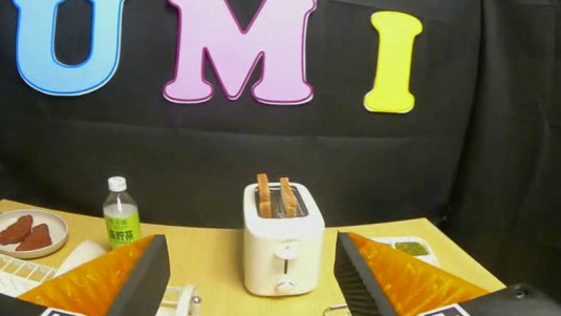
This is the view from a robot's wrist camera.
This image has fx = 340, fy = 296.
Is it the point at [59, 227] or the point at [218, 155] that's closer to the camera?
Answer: The point at [59, 227].
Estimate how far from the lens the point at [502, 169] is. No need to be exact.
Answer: 890 mm.
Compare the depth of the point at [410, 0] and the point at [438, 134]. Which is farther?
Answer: The point at [438, 134].
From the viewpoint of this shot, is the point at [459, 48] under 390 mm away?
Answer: No.
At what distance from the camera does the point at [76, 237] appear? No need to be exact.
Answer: 634 mm.
